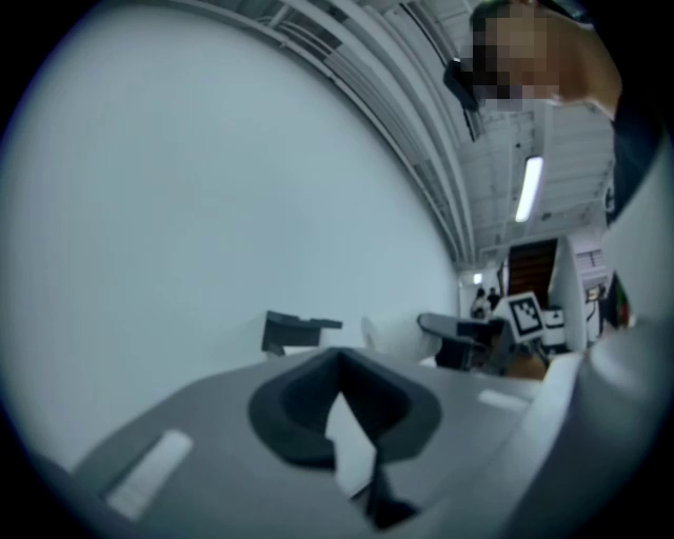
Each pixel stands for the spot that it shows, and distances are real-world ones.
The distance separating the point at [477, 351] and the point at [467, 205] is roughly 216.7 centimetres.
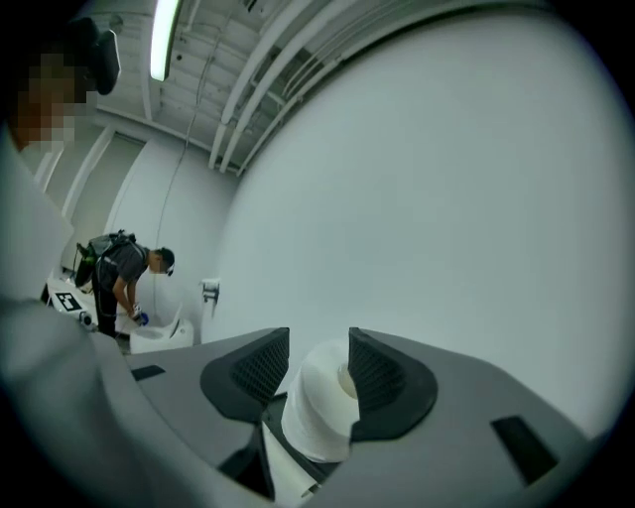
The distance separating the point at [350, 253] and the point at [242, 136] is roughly 204.4 centimetres.
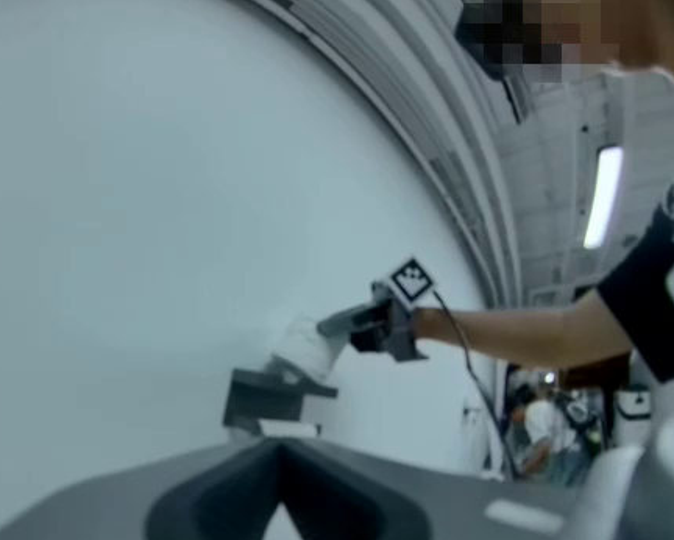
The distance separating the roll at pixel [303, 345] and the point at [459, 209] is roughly 206.2 centimetres.
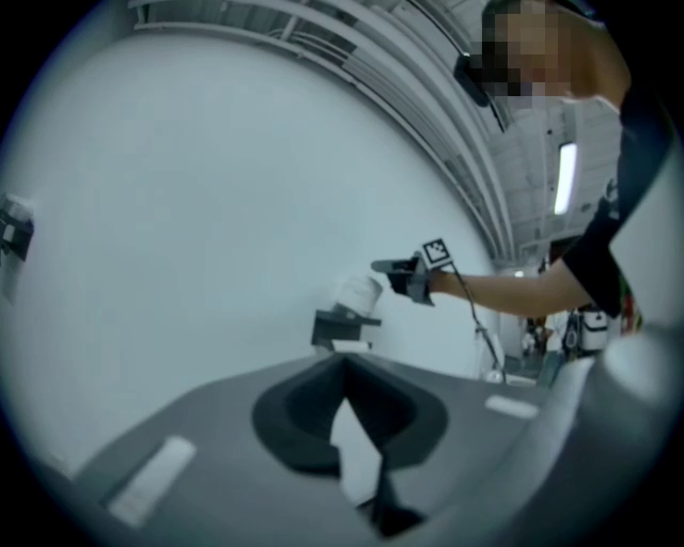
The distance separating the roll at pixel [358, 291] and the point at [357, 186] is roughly 44.5 centimetres.
